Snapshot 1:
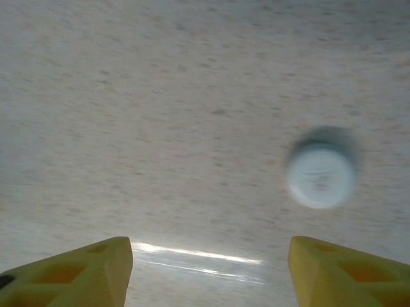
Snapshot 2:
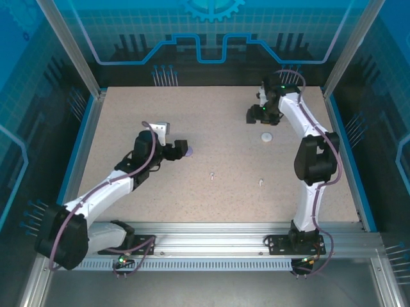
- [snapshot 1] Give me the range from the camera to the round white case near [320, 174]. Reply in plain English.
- Approximately 17.9 cm.
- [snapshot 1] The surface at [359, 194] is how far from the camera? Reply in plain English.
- Approximately 19.5 cm.
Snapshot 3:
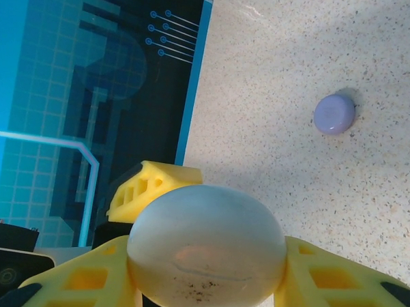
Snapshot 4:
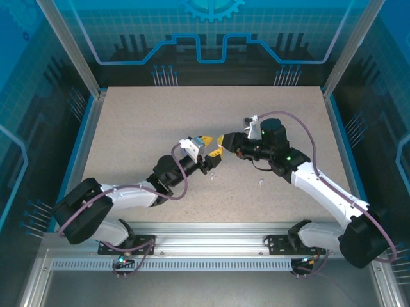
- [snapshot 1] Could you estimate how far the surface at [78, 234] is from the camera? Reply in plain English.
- The camera is 25.9 cm from the surface at [78, 234].
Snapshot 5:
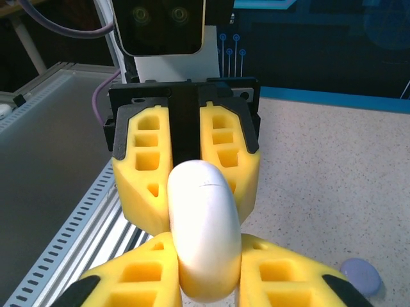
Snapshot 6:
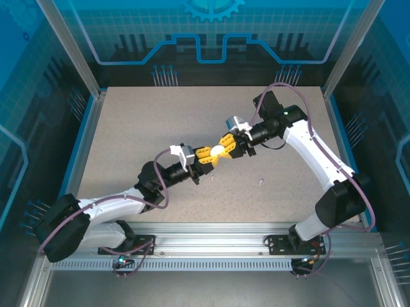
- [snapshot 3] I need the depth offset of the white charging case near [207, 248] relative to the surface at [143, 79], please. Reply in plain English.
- My estimate is -66.0 cm.
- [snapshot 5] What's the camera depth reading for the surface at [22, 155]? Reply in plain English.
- Roughly 56.5 cm.
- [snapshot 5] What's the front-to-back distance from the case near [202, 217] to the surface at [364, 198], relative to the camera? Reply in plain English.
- 37.2 cm behind.
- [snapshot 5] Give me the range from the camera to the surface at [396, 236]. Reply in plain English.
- About 39.1 cm from the camera.
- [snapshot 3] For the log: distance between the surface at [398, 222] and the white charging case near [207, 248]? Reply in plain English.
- That's roughly 26.8 cm.
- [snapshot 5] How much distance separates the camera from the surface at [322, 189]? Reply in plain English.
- About 46.2 cm.
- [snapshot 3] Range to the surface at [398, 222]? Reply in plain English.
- Maybe 25.4 cm.
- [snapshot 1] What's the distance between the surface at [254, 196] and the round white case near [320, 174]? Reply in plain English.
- approx 5.8 cm
